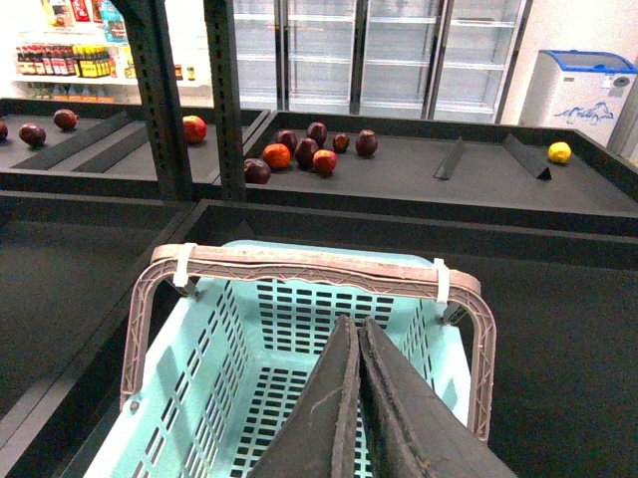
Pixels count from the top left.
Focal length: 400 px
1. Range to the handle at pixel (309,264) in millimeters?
308
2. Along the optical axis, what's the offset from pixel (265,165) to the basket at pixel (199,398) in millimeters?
-743
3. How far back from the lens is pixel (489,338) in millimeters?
297
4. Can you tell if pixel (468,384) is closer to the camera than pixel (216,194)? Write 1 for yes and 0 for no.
1
